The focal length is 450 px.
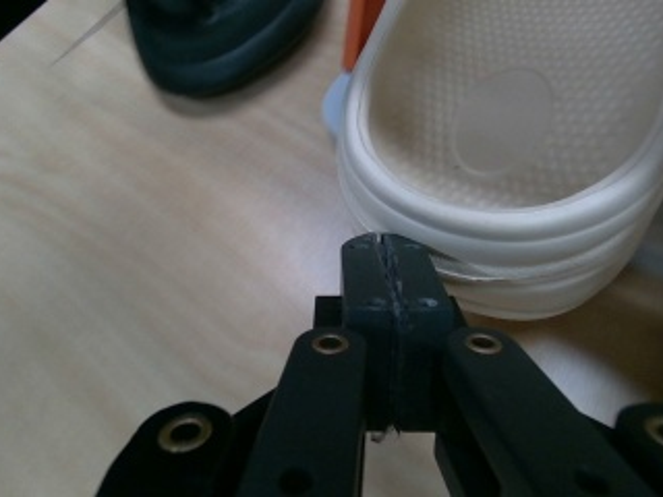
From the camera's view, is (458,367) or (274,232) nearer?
(458,367)

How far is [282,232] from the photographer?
0.580 feet

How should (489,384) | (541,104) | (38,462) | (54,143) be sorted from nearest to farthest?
(489,384), (541,104), (38,462), (54,143)

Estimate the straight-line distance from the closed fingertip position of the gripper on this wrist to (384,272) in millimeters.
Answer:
22

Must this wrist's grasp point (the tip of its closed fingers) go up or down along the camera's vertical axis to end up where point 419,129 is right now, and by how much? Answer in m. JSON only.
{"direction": "up", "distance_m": 0.038}

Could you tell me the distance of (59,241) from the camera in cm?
20.9

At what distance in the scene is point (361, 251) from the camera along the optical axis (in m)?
0.099

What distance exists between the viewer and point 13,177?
0.241 m

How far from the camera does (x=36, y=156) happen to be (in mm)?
243

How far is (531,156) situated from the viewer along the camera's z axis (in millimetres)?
98

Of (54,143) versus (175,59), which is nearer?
(175,59)

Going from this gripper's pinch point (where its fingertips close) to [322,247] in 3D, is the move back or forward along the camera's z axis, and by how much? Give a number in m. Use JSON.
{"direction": "forward", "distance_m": 0.057}

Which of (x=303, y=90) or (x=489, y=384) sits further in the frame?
(x=303, y=90)

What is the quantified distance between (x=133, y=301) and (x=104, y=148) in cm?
9.4

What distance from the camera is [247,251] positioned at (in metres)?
0.177

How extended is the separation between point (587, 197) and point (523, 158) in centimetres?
1.9

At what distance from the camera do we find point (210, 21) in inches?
8.92

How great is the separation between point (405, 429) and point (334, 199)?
0.365 ft

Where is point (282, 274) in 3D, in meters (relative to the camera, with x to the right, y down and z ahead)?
(-0.018, 0.010, 0.168)

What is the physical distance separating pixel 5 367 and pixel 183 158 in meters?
0.113

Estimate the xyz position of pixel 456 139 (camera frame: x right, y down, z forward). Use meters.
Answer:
(0.032, -0.028, 0.113)

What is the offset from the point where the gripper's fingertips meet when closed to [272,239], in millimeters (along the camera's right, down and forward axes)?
(-35, -10, 65)

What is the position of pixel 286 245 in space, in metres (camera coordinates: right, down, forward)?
(-0.017, -0.001, 0.174)

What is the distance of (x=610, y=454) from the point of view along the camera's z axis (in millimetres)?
49

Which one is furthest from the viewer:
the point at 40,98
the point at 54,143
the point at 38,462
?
the point at 40,98

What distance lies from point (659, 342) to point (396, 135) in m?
0.094

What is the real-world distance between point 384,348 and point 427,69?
0.083 m
